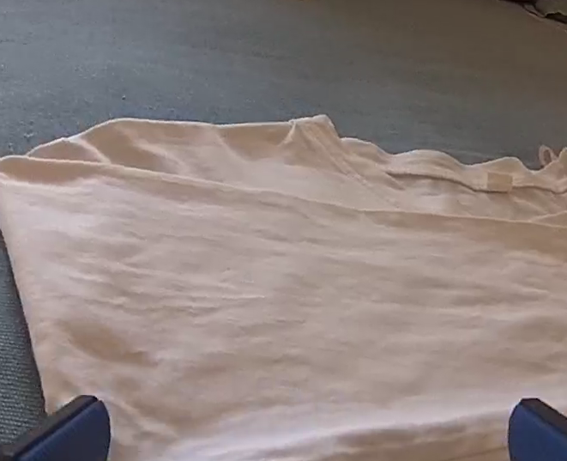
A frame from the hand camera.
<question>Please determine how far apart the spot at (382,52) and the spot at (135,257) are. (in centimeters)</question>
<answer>around 33.7 centimeters</answer>
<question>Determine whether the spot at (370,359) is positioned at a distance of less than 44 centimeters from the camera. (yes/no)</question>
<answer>yes</answer>
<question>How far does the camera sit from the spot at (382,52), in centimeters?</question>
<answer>around 49.0 centimeters</answer>
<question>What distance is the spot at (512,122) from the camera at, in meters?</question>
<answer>around 0.439 meters</answer>
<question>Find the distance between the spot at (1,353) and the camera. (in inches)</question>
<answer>around 6.8 inches</answer>
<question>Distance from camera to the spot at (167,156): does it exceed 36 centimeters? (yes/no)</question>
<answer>no</answer>
